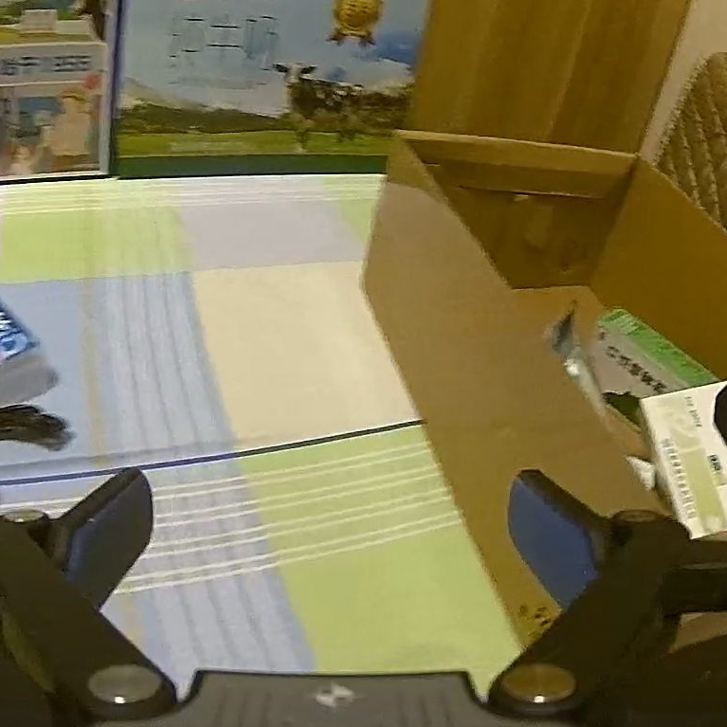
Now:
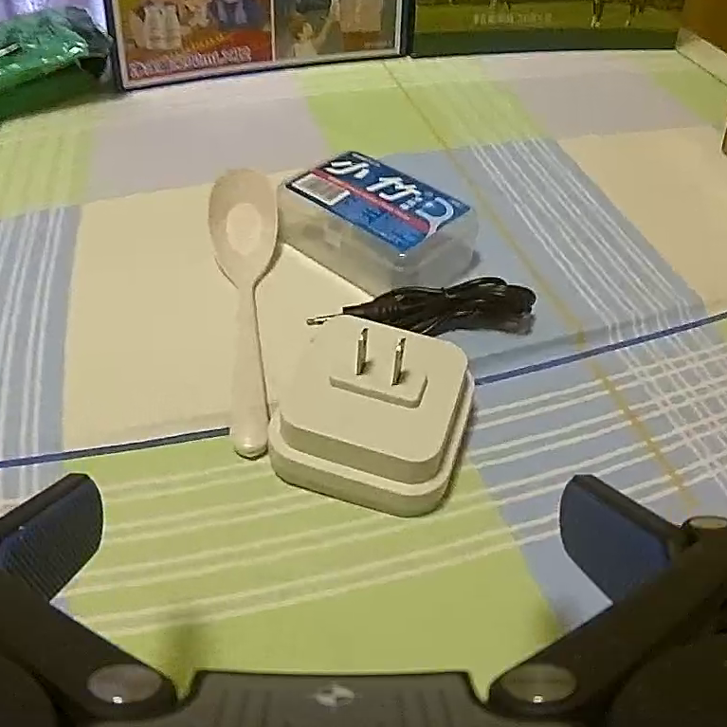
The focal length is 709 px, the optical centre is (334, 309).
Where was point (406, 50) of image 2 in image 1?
[111, 172]
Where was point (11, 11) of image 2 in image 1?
out of view
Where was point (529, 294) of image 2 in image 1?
[59, 421]
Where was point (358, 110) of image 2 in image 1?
[38, 232]
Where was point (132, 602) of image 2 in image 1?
out of view
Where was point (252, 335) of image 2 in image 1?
out of view
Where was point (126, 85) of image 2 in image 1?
out of view
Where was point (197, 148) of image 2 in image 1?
out of view
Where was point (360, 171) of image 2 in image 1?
out of view
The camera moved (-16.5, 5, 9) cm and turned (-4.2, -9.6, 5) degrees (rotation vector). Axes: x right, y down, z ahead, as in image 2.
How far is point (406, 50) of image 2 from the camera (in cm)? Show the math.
Same point in image 1: (111, 172)
Lens distortion: too large to triangulate
Depth by eye ≈ 52.5 cm
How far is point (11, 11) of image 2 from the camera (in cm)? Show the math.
Same point in image 1: out of view, so can't triangulate
Depth by eye ≈ 119.7 cm
